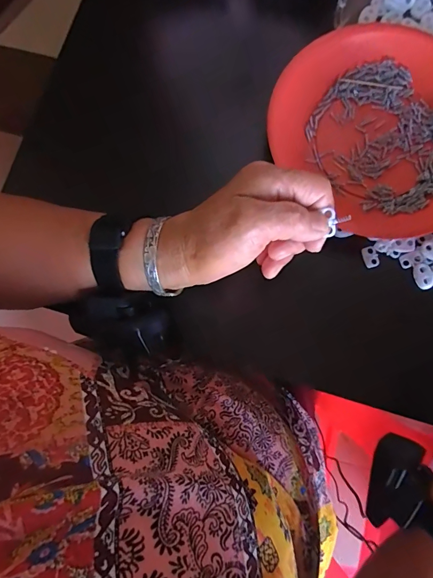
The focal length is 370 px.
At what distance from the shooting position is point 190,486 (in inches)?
7.63

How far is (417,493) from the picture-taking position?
23.5 centimetres

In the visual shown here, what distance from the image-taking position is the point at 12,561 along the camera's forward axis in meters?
0.151

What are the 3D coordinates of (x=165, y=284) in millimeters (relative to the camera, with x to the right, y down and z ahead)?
(-33, -2, 256)

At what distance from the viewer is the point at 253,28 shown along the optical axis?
42.0cm

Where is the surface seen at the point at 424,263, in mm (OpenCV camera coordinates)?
(183, -22, 310)

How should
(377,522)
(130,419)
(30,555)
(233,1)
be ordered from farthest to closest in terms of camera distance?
(233,1), (377,522), (130,419), (30,555)

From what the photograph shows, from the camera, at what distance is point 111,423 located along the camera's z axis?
219mm

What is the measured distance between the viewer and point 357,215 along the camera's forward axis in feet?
1.064

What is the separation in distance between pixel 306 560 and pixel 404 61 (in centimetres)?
44.2

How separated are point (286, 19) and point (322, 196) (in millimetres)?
283

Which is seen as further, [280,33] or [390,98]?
[280,33]

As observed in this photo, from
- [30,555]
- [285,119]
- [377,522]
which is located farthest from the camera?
[285,119]

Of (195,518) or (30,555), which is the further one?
(195,518)

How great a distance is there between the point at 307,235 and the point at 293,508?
0.211 metres

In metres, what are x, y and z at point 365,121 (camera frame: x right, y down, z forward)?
(0.139, -0.153, 0.342)

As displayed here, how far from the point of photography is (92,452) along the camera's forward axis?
0.200 meters

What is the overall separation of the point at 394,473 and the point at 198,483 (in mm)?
145

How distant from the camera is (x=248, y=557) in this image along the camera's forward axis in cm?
18.2

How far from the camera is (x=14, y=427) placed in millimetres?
199

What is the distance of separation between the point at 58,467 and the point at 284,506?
173mm

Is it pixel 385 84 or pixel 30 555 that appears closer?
pixel 30 555

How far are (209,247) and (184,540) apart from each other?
0.518ft
